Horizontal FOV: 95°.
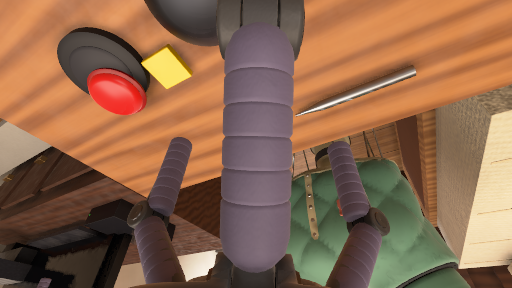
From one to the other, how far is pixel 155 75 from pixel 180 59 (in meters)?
0.046

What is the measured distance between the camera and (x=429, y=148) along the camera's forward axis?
97.2 cm

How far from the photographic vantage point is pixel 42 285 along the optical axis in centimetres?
37.1

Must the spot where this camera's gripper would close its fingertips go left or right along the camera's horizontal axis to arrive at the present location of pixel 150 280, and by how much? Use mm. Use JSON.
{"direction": "left", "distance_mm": 42}

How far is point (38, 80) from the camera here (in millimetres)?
367

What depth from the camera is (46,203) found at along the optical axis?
1054 millimetres

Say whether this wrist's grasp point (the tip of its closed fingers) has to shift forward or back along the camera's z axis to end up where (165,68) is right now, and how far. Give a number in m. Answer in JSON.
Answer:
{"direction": "forward", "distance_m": 0.200}

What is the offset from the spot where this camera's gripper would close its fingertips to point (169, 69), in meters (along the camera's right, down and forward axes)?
(-0.124, -0.085, 0.201)

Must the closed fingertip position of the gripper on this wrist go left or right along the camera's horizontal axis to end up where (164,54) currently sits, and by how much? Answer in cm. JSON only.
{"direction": "left", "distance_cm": 12.4}

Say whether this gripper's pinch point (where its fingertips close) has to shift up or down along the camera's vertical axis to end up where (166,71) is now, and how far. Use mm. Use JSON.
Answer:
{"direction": "up", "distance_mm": 83}

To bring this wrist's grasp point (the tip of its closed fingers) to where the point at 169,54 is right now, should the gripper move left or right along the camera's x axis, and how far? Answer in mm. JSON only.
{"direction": "left", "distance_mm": 117}

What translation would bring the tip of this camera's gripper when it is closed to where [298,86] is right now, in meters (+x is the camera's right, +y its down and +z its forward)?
(0.062, -0.069, 0.230)

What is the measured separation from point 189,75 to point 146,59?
0.059 metres

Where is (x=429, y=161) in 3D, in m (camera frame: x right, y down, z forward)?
(0.758, 0.076, 1.037)

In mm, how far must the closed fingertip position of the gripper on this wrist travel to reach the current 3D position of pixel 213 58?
232

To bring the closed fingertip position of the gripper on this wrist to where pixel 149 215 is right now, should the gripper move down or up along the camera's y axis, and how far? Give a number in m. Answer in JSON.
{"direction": "down", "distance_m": 0.054}

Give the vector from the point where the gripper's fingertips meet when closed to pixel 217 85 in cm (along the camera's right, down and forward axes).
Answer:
(-6.2, -7.1, 23.3)

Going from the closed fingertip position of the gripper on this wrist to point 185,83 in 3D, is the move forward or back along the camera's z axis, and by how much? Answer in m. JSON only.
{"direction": "forward", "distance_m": 0.232}

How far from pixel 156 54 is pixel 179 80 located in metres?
0.045

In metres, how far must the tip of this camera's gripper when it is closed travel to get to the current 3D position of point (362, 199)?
0.071
